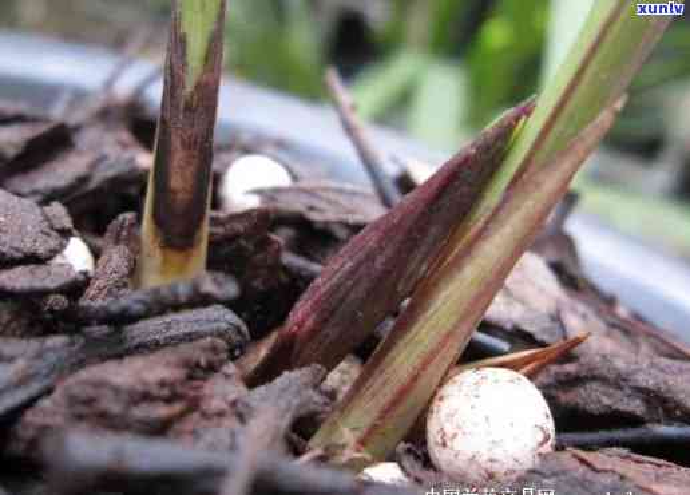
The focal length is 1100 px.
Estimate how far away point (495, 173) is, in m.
0.061
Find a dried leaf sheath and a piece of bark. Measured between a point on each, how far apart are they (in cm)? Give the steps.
Dried leaf sheath: pixel (447, 313), depth ≈ 6.0 cm
Piece of bark: pixel (125, 395), depth ≈ 5.4 cm
Difference in the image plane ≈ 1.7 cm
Depth difference = 6.0 − 5.4 = 0.6 cm
Straight-line distance = √(difference in the image plane² + depth difference²) = √(1.7² + 0.6²) = 1.8 cm
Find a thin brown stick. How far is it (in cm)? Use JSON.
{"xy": [361, 139], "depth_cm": 8.9}
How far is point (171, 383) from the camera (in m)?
0.056
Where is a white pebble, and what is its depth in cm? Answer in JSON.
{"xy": [488, 426], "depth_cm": 6.3}
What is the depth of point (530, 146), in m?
0.059
